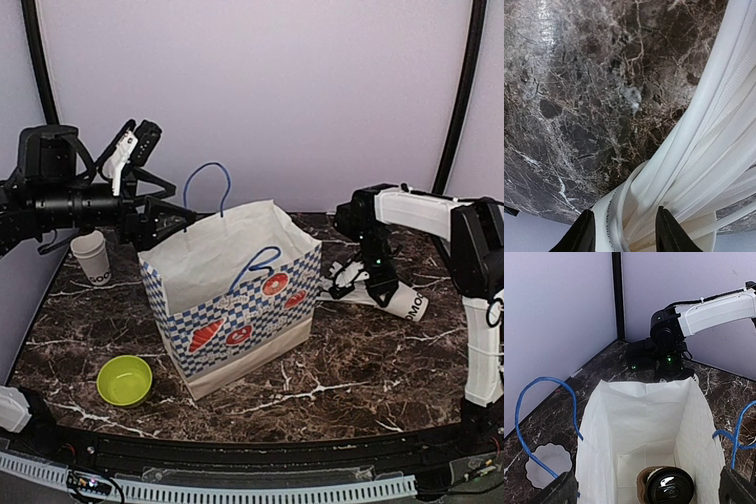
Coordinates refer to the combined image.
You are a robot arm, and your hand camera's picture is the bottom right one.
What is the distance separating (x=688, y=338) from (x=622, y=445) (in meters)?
0.586

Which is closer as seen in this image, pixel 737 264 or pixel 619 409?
pixel 619 409

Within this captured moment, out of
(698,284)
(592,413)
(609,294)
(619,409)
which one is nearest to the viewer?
(592,413)

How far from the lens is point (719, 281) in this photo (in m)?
0.595

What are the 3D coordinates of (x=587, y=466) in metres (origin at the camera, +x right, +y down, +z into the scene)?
(-0.055, 0.111, 0.219)

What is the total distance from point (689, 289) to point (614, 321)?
16.01 inches

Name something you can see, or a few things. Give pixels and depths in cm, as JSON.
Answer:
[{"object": "coffee cup", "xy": [669, 489], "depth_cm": 28.2}, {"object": "bag", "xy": [638, 415], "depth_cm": 35.6}]

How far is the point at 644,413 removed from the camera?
13.80 inches

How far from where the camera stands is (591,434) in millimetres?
264

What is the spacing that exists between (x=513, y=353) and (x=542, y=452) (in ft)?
1.004

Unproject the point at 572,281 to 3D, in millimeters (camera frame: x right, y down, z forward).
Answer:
(-214, -353, 622)

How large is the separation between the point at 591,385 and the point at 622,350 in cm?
25.1

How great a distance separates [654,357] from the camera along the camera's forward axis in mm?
428

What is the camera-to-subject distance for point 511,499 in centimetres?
37.9

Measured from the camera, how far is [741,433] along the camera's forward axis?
19.67 inches

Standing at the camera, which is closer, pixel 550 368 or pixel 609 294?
pixel 550 368

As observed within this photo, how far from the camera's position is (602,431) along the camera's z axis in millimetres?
315

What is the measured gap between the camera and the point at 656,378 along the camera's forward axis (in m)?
0.515
